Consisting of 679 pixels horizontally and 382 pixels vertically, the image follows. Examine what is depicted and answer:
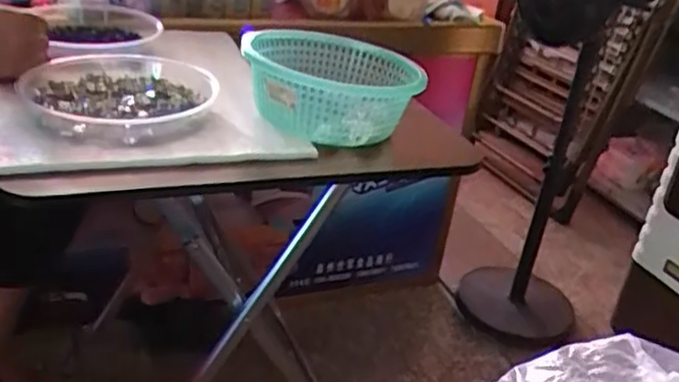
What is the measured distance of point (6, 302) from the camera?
122.8 cm

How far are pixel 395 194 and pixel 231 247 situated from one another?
1.354ft

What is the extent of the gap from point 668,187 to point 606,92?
888 millimetres

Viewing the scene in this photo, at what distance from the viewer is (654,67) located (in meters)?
2.113

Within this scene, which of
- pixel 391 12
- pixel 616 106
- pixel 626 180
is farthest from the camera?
pixel 626 180

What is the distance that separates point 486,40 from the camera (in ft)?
5.147

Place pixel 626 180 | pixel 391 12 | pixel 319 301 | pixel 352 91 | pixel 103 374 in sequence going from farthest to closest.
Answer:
pixel 626 180
pixel 319 301
pixel 391 12
pixel 103 374
pixel 352 91

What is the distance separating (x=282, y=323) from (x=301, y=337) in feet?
0.630

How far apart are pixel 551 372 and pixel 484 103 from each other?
2177mm

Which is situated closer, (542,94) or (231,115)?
(231,115)

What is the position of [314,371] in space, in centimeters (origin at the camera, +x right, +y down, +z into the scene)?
(-5.5, 39.5, 145.9)

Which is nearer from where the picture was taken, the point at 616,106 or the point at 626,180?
the point at 616,106

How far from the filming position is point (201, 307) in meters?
1.482

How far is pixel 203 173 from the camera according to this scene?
29.40 inches

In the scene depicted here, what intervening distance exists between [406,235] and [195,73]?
0.860 meters

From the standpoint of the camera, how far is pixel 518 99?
247.7 cm

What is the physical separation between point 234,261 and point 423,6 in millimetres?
693

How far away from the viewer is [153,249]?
131.6 cm

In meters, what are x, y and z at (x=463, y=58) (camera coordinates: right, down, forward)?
(0.294, -0.314, 1.577)

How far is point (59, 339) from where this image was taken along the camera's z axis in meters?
1.402

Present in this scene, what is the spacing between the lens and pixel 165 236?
51.03 inches

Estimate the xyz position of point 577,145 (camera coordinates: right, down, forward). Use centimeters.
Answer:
(73.8, -14.1, 206.4)

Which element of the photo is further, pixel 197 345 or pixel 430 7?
pixel 430 7
